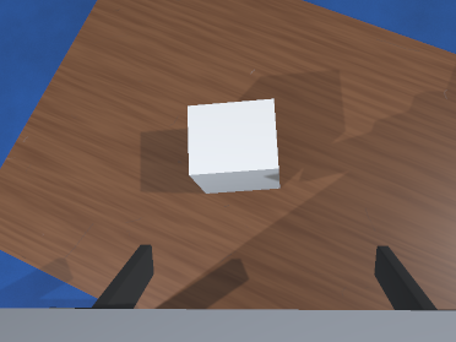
[request] find the forward offset of the block from the fingertips along the gripper's axis
(Unit: inches) Format: JSON
[reply] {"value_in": 2.2}
[request] Which way and how far, horizontally and vertically, to line the fingers up with the block, in inches? Format: JSON Positive means right and down.
[reply] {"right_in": -0.6, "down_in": -1.5}
